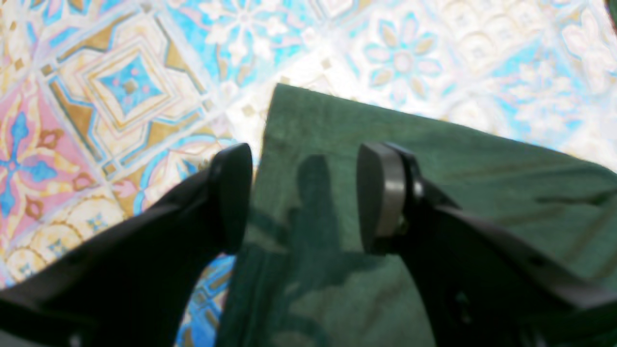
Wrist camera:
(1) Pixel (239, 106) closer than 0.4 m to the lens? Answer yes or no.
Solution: Yes
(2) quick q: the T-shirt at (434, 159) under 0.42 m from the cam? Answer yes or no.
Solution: Yes
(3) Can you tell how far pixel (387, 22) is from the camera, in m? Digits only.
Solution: 0.200
